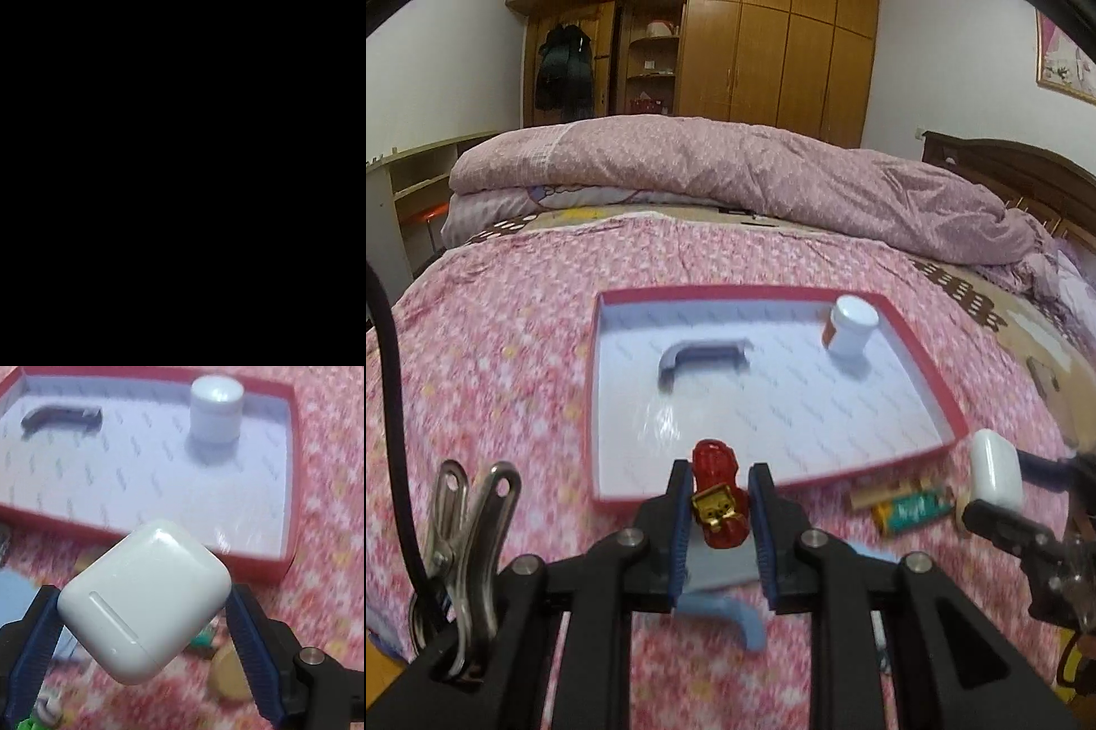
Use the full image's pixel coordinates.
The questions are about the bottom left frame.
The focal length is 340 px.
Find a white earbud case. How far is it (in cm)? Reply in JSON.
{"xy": [145, 609], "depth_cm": 10.4}
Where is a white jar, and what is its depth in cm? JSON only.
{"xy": [216, 409], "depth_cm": 23.6}
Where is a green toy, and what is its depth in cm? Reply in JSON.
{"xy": [31, 729], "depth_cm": 13.9}
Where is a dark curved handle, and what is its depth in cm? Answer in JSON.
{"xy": [62, 418], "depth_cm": 29.9}
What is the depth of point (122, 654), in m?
0.096
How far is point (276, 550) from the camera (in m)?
0.203
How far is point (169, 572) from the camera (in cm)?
11.0
